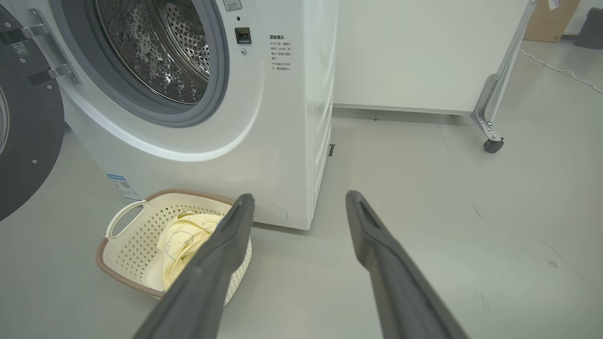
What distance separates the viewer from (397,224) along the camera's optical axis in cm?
63.0

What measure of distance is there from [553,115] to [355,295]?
128.6cm

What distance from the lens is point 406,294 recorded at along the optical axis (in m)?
0.064

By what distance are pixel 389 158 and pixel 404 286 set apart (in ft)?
2.736

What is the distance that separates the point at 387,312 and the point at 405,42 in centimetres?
97.8

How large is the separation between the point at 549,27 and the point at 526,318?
116.03 inches

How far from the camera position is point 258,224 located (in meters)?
0.646

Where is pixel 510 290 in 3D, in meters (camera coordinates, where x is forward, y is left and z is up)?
(0.482, -0.449, -0.261)

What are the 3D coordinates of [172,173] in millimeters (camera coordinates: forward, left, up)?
(558, 303, -11)

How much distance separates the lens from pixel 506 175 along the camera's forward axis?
2.464 feet

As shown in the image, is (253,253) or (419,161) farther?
(419,161)

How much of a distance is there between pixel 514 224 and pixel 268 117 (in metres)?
0.700

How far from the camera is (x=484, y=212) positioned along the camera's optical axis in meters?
0.644

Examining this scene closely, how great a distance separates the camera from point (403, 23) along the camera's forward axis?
797mm

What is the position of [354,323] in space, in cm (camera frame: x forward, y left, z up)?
(45.5, -10.6, -30.3)

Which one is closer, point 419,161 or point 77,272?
point 77,272

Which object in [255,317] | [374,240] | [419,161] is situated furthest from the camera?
[419,161]

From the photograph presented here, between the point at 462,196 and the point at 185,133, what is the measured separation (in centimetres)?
76.7

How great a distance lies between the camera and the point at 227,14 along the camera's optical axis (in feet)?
1.051

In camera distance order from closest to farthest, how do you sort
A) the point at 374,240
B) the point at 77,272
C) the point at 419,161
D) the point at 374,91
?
the point at 374,240
the point at 77,272
the point at 419,161
the point at 374,91

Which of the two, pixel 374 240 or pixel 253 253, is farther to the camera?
pixel 253 253

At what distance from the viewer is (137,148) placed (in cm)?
52.7

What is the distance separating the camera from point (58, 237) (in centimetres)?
65.5
